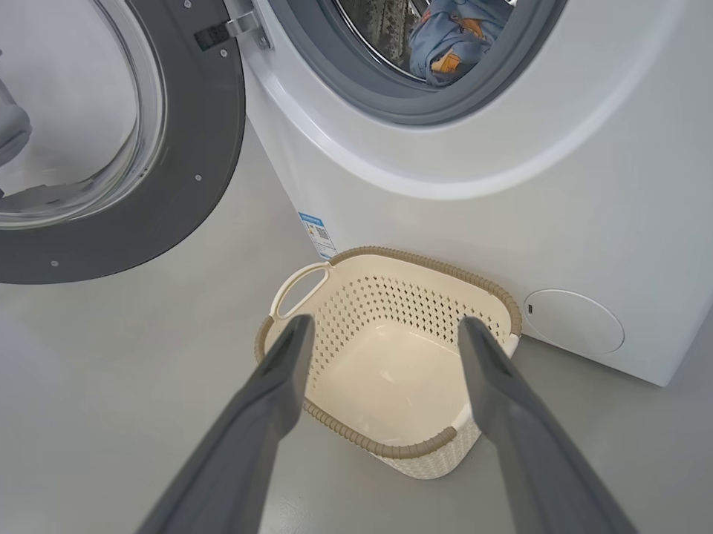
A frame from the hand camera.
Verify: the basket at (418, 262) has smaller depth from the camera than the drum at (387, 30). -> yes
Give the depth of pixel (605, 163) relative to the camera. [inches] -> Roughly 11 in.
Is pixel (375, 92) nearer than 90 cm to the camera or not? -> yes
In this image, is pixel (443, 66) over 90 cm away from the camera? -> no
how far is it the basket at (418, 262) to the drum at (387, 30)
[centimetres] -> The distance is about 41 cm.
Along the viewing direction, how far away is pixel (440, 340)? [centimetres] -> Around 53 cm.
